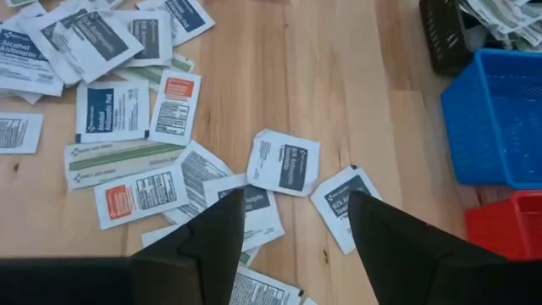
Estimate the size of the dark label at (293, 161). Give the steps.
Actual size ≈ 3.5 cm
Edges: (291, 188), (295, 147)
Size in the image = √((295 − 291)² + (188 − 147)²) = 41 px
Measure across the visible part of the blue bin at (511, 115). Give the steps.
Actual size ≈ 10.7 cm
Edges: (491, 49), (491, 183)
Size in the image = 183 − 49 = 134 px
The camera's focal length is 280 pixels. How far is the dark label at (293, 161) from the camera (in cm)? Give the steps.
Distance = focal length × actual size / size in the image = 280 × 3.5 / 41 = 23.9 cm
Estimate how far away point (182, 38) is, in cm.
23.7
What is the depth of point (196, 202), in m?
0.202
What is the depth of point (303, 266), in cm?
20.8
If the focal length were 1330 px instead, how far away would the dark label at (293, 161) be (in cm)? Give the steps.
Distance = focal length × actual size / size in the image = 1330 × 3.5 / 41 = 113.5 cm
